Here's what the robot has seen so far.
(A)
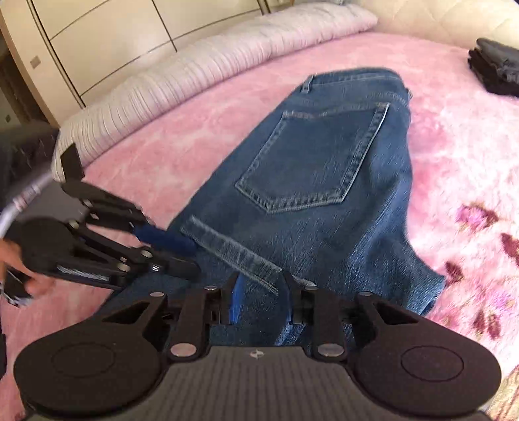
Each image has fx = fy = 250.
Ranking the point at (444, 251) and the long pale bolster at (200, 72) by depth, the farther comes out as the long pale bolster at (200, 72).
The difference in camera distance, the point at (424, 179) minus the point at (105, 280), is 8 centimeters.
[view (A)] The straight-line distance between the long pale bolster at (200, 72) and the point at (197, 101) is 11 centimeters.
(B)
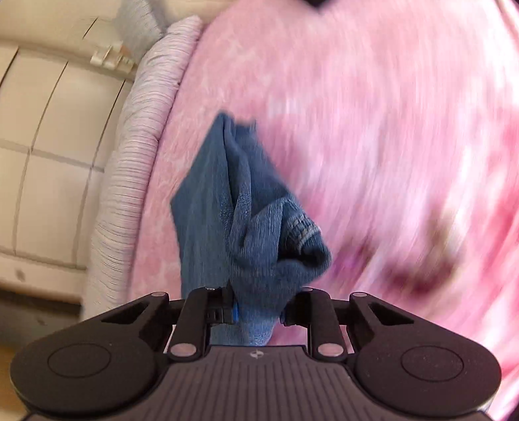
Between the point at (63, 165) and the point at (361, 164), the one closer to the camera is the point at (361, 164).
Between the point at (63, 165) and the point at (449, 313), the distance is 228 centimeters.
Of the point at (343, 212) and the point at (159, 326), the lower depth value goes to the point at (159, 326).
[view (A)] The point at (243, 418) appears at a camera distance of 3 centimeters.
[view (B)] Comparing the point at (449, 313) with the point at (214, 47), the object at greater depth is the point at (214, 47).
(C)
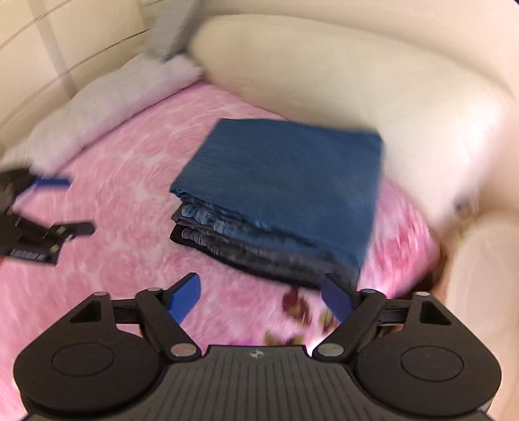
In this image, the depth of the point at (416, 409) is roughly 3 centimeters.
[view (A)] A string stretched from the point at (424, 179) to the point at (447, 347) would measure 22 centimeters.
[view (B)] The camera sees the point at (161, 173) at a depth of 71 centimeters.
